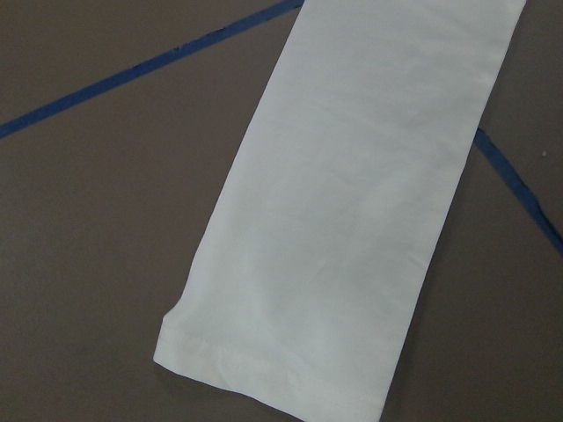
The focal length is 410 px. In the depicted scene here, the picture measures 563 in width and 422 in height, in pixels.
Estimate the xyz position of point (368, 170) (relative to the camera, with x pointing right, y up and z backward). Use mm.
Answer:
(50, 25, -238)

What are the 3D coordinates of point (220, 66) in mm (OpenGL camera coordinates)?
(-40, 96, -267)

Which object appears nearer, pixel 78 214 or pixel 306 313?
pixel 306 313

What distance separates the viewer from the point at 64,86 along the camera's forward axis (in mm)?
268

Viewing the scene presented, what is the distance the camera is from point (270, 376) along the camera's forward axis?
205 millimetres

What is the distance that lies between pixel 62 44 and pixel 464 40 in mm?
266

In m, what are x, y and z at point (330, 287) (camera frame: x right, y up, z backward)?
(0.026, -0.039, -0.216)

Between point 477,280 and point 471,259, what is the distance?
0.01 metres

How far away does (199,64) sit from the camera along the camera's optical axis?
0.879ft

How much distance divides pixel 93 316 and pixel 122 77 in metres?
0.15

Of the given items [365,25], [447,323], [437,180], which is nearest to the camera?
[447,323]

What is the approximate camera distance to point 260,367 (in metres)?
0.21

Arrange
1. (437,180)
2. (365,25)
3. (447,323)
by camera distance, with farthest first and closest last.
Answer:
1. (365,25)
2. (437,180)
3. (447,323)

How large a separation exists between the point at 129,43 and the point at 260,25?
0.09 meters

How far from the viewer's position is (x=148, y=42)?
276mm

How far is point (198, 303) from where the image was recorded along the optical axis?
21.8 centimetres

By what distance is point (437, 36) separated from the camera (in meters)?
0.26

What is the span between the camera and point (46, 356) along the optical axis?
215mm

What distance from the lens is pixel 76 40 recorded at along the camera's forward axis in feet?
0.92

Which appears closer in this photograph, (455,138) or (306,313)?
(306,313)

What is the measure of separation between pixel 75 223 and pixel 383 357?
0.19m

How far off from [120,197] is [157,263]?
0.156ft
